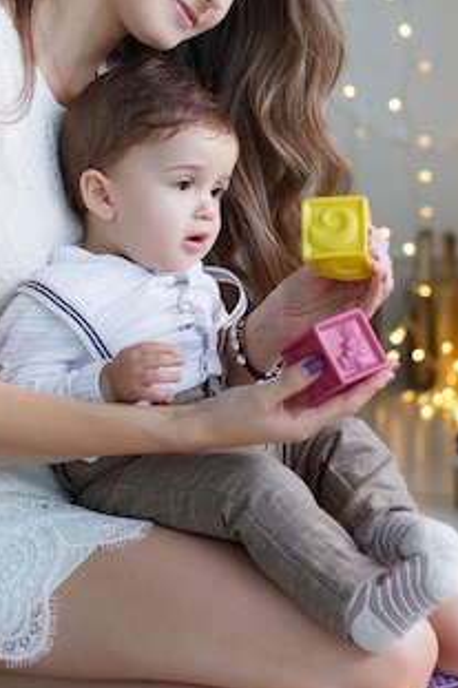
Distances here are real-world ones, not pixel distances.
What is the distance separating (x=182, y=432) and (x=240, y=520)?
0.12 m

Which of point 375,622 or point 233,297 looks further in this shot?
point 233,297

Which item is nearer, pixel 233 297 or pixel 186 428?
pixel 186 428

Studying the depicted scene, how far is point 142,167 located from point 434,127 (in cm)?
276

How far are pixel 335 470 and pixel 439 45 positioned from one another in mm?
2751

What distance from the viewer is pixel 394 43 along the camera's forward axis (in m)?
4.75

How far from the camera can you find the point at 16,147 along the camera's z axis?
82.4 inches

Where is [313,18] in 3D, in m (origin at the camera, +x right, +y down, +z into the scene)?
(0.10, -0.37, 2.24)

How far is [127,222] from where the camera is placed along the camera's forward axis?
2114mm

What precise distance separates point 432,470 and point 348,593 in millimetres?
1787

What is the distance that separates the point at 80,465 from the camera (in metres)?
2.16

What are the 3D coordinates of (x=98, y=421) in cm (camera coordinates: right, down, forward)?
(-13, 8, 195)

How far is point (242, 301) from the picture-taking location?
2231 mm

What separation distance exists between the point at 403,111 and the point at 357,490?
276 cm

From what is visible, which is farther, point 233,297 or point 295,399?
point 233,297

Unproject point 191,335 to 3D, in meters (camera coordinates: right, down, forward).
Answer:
(-0.04, -0.01, 2.14)

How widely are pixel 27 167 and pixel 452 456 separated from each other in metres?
1.88

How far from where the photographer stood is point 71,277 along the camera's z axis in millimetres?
2086

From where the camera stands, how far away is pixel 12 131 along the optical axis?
209cm

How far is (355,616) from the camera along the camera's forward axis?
6.35 ft

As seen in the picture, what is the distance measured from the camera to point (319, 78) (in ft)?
7.48
